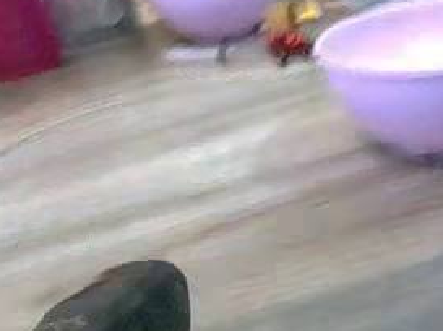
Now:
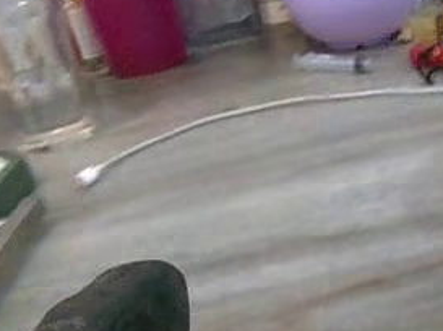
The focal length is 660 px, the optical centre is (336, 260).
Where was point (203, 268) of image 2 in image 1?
[78, 232]
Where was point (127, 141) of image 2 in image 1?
[4, 138]
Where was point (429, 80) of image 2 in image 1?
[284, 63]
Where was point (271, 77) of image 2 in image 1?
[142, 71]
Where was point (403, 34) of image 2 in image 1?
[264, 25]
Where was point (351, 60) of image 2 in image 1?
[215, 51]
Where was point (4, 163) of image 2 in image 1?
out of view
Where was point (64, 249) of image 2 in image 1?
out of view
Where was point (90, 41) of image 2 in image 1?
out of view
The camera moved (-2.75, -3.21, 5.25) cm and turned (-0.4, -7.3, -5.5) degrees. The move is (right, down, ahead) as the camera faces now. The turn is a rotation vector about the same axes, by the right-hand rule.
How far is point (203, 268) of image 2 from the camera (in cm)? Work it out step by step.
In image 1: (78, 232)
Lens distortion: small
Without the rotation = (78, 232) rotated by (0.4, 7.3, 5.5) degrees = (174, 209)
Disparity in y = 209 − 268 = -59 px
Pixels from centre = 209 − 260 = -51 px
Depth = (focal length × move down − pixels from centre × move ahead) ÷ disparity = (660 × (-3.21) − (-51) × 5.25) ÷ (-59) = (-2118.6 − (-267.75)) ÷ (-59) = -1850.85 ÷ (-59) = 31.4 cm
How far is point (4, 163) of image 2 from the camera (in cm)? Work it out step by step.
In image 1: out of view, so can't triangulate
Estimated depth ≈ 42.3 cm
